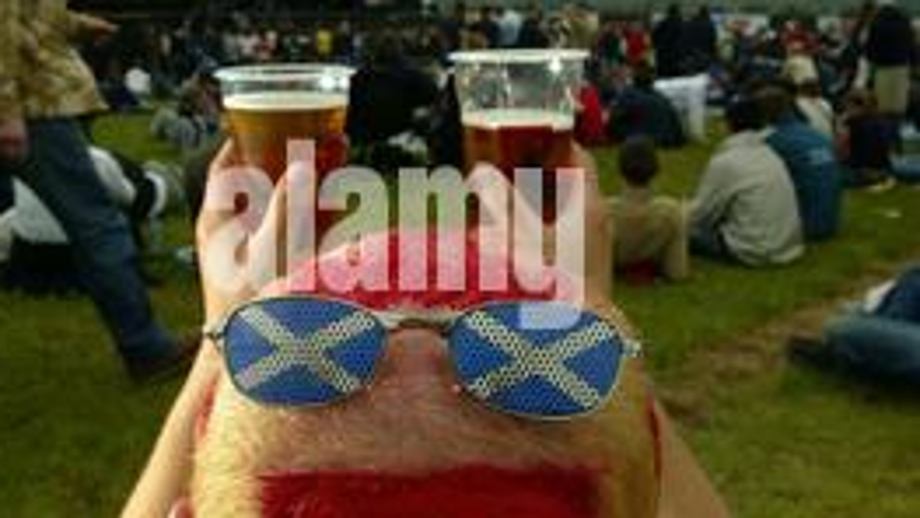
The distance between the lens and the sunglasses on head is 491 mm.
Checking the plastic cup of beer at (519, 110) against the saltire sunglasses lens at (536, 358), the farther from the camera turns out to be the plastic cup of beer.
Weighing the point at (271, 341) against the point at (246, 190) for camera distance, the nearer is the point at (271, 341).
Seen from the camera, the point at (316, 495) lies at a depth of 469 mm.
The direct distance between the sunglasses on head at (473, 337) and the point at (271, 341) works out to 70 mm.
